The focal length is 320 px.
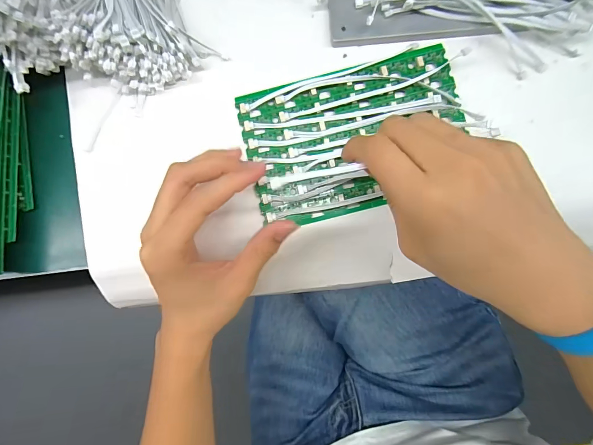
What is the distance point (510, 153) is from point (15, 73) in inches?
13.77

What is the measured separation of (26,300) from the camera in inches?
61.88

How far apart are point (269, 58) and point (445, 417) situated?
40.4 cm

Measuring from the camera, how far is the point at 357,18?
271 mm

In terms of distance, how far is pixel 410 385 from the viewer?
36.3cm

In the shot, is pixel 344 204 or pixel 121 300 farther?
pixel 121 300

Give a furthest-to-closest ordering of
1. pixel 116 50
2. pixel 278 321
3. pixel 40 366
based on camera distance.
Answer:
pixel 40 366
pixel 278 321
pixel 116 50

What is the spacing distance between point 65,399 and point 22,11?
2.114 meters

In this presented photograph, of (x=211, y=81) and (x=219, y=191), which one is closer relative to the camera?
(x=219, y=191)

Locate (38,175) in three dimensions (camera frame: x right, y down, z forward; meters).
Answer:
(-0.231, -0.042, 0.288)

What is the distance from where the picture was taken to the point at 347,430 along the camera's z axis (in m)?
0.354

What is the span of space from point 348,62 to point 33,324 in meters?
2.014

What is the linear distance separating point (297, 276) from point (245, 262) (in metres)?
0.090

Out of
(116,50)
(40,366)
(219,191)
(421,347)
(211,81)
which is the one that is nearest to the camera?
(219,191)

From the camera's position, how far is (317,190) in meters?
0.271

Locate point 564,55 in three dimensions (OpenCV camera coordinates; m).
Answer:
(0.225, -0.140, 0.270)

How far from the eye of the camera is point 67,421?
1730 millimetres

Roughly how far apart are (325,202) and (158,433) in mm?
234

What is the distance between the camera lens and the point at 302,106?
276 millimetres

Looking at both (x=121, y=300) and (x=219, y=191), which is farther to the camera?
(x=121, y=300)

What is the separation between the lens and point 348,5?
0.887 feet

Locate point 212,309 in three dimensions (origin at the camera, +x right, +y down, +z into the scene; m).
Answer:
(-0.058, 0.060, 0.224)

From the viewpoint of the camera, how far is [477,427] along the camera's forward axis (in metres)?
0.378
